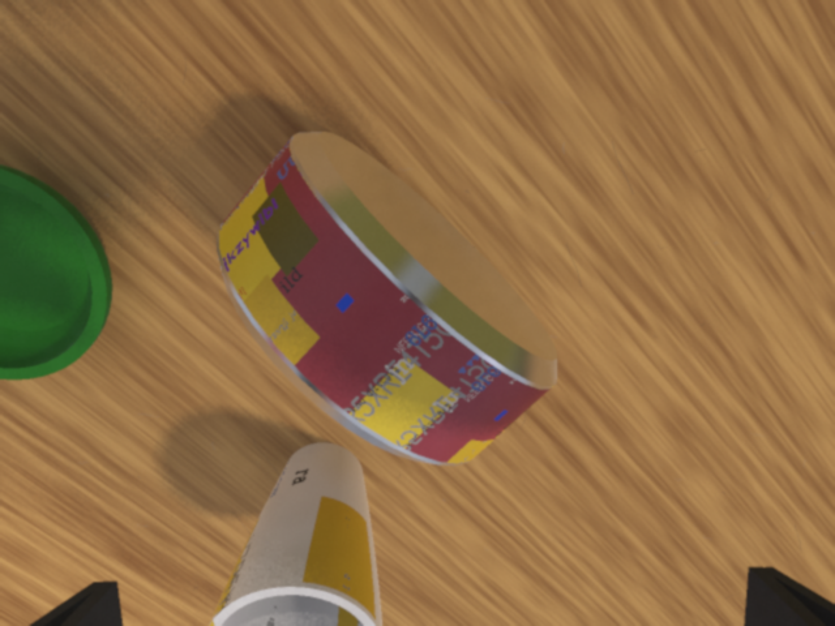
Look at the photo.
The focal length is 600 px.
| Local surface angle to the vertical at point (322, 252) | 58° |
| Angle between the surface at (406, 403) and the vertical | 82° |
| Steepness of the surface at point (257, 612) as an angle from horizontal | 83° |
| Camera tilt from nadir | 23° |
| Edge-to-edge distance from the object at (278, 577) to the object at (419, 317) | 0.044 m |
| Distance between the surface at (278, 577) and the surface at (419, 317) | 0.085 m |
